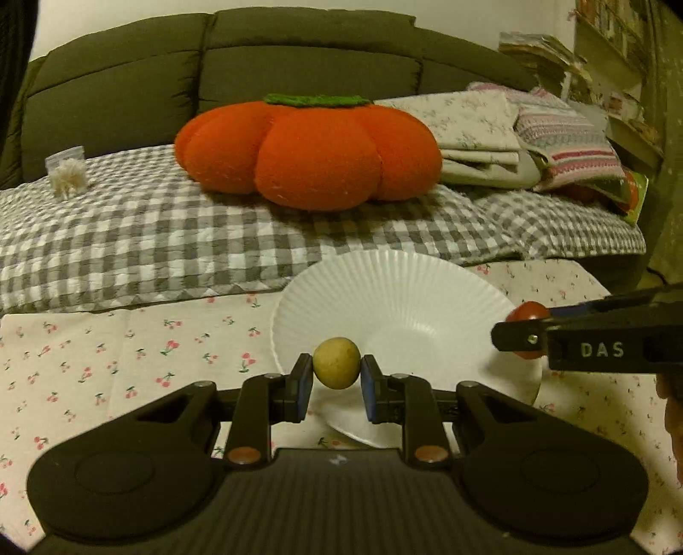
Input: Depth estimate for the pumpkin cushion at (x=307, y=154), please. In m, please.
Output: Its depth is about 0.281 meters.
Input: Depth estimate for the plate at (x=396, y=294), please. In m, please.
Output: 0.294 meters.
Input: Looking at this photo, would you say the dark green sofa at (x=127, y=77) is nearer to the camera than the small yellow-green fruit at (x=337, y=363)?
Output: no
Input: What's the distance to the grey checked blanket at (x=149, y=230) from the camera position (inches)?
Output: It's about 11.2 inches away.
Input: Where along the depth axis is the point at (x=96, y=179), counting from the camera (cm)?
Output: About 42.9 centimeters from the camera.
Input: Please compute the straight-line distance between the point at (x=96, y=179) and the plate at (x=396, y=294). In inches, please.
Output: The distance is about 21.5 inches.
